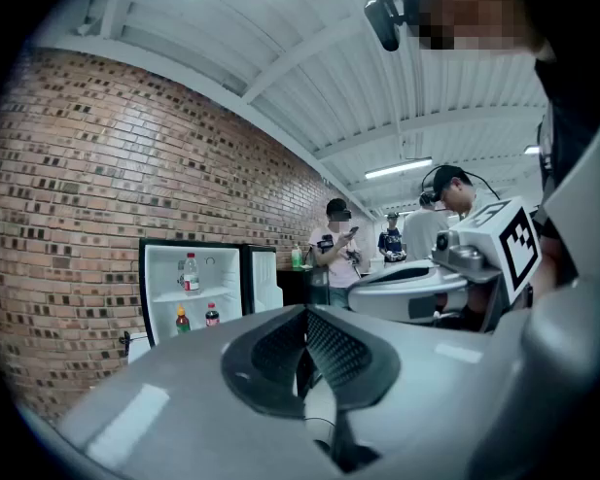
### Is point x=344, y=248 nearer than 100 cm to the camera or not?
No

### How far is it from point x=343, y=208 over to point x=344, y=248, in cm?
Approx. 35 cm

### In this image, which is closer: point x=343, y=208 or point x=361, y=157?
Point x=343, y=208

### how far away is point x=280, y=211 from the camera in this shot
(in cm)
Approx. 147 cm

